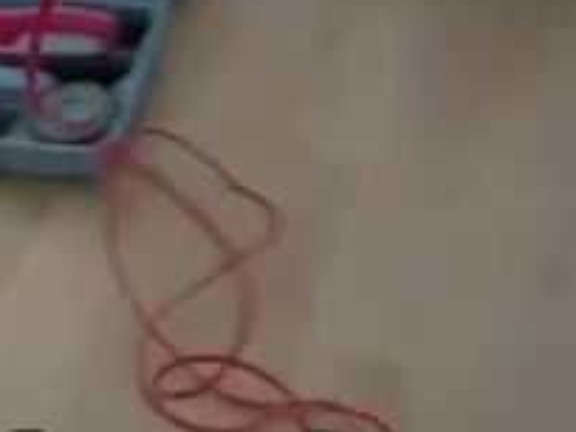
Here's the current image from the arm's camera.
Guess how far the spot at column 108, row 74 is from the lens. Measure in centimetres. -> Somewhere near 45.4 centimetres.
Depth to the spot at column 540, row 416, please. Measure in centimetres. -> Roughly 34.8 centimetres from the viewpoint.
I want to know how far the spot at column 334, row 21 is from the camera. Measure in centimetres. -> Depth: 50.5 centimetres.
is the spot at column 108, row 173 closer than 32 centimetres to the camera
Yes or no? -> no
